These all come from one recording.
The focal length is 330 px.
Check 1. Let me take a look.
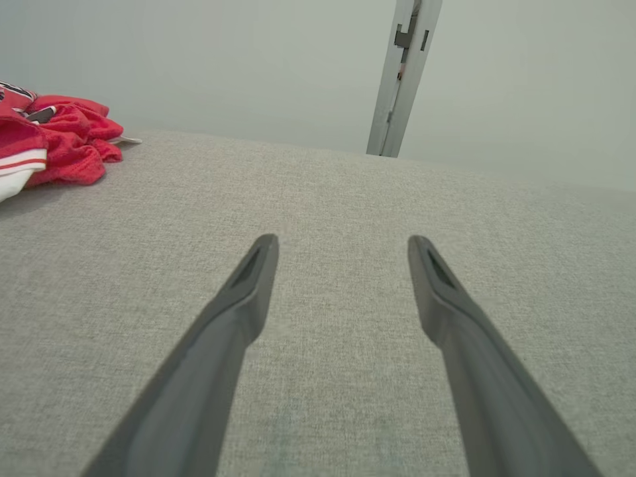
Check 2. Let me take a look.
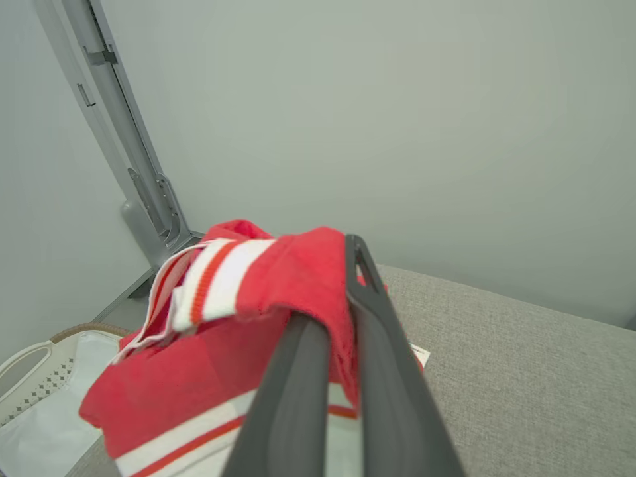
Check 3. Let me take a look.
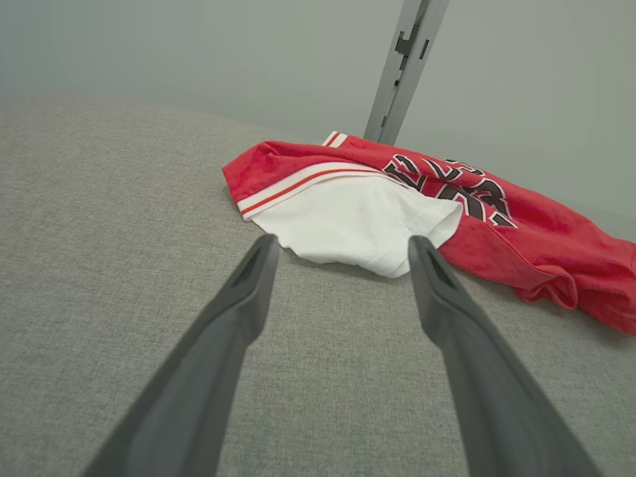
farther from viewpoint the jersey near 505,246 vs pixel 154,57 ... Pixel 154,57
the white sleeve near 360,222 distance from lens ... 0.242 m
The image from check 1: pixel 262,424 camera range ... 0.157 m
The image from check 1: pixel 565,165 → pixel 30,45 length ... 1.171 m
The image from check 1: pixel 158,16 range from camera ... 0.553 m
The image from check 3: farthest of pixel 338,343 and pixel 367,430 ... Pixel 338,343
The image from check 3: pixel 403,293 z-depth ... 0.234 m
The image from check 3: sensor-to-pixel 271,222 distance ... 0.255 m
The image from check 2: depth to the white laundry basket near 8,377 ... 0.495 m
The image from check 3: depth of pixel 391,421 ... 0.171 m
